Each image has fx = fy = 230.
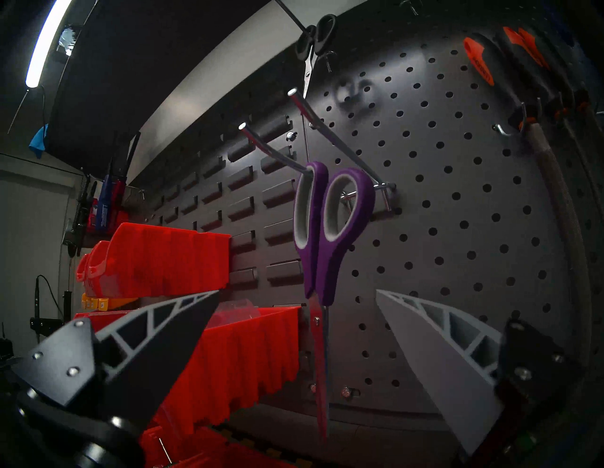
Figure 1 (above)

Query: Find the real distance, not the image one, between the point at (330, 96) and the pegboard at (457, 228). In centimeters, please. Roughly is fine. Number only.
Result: 22
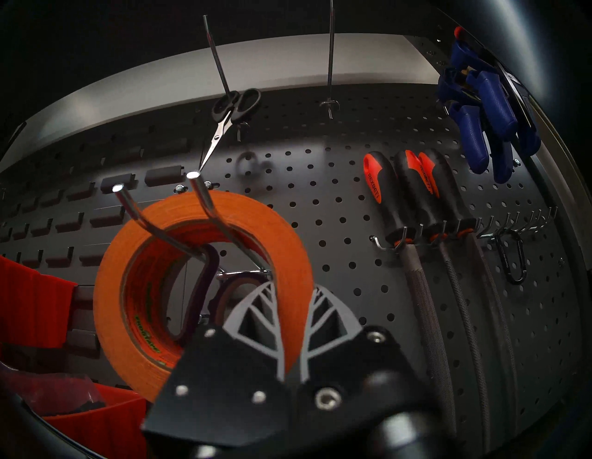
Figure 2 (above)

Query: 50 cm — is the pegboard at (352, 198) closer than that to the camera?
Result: yes
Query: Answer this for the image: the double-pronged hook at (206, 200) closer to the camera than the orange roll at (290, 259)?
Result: yes
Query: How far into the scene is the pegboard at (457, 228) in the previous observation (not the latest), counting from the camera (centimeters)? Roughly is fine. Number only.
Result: 18
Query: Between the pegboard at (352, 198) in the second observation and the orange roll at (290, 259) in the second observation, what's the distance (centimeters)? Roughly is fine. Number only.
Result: 15
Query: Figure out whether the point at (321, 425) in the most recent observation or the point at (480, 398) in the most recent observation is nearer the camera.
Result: point at (321, 425) in the most recent observation
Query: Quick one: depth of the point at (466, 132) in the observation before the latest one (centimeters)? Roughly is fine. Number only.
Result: 18
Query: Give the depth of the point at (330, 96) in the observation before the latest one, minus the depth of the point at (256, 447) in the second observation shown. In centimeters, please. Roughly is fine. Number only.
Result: 24
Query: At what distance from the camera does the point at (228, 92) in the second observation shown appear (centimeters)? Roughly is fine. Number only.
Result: 25
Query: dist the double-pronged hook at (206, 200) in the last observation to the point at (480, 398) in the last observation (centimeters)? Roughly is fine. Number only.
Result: 24
